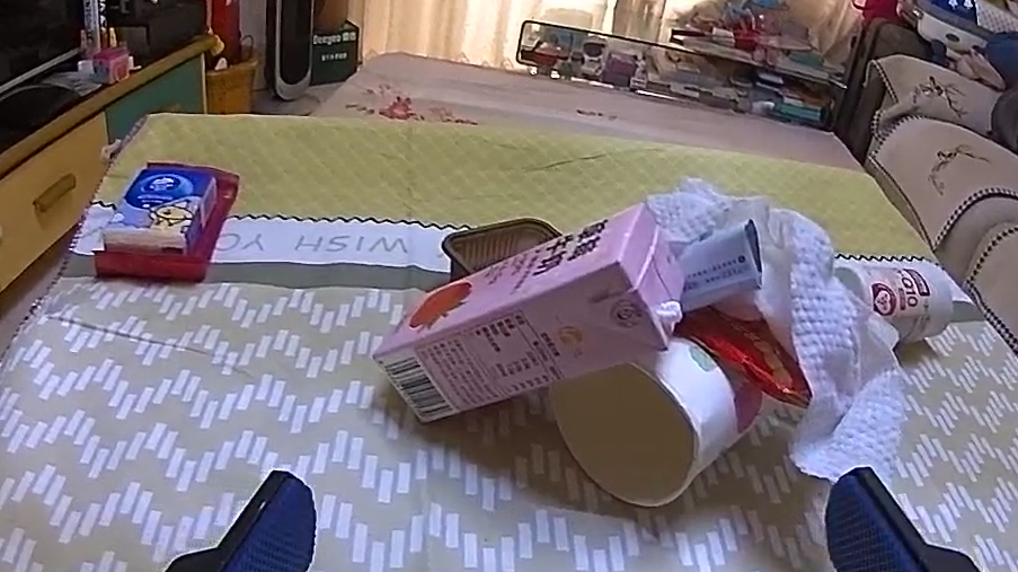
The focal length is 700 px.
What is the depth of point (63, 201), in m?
1.342
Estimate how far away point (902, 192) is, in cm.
184.5
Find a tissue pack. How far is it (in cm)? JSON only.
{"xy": [162, 221], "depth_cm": 33.2}
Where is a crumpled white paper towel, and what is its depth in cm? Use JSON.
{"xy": [816, 311], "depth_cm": 24.6}
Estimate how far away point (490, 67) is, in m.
2.639
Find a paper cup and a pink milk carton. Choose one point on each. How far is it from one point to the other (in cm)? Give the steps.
Paper cup: at (647, 430), depth ~ 25.3 cm
Pink milk carton: at (534, 311), depth ~ 24.1 cm
Gap across the image ~ 6.0 cm
Depth gap = 25.3 - 24.1 = 1.2 cm
Straight-line distance = sqrt(gap across the image**2 + depth gap**2) = sqrt(6.0**2 + 1.2**2) = 6.1 cm
